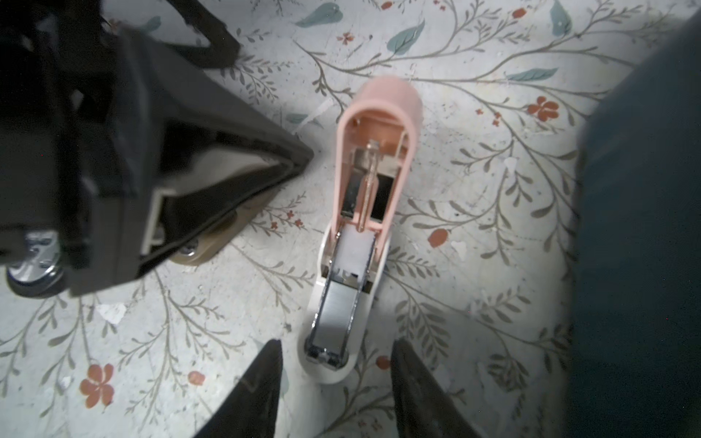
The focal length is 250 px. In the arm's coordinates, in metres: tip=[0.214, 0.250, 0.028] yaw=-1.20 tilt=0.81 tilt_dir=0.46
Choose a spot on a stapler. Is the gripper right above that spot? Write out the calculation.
Stapler: at (344, 259)
Spot straight below the gripper: (335, 351)
Offset right in the picture: about 0.005 m
Offset up in the picture: about 0.034 m
Picture right, in the arm's axes = (cos(yaw), sin(yaw)) = (cos(-1.20), sin(-1.20)) = (0.362, -0.932)
Picture up, in the arm's axes = (-sin(yaw), cos(yaw)) = (0.932, 0.362)
Move = offset right * picture right + offset up * picture up = 0.005 * (0.362, -0.932) + 0.034 * (0.932, 0.362) = (0.033, 0.008) m
Goal = tip + move = (0.214, 0.250) + (0.033, 0.008) = (0.247, 0.258) m
Distance to move = sqrt(0.033^2 + 0.008^2) = 0.034 m
Lined up (within 0.02 m)? 0.034 >= 0.02, so no
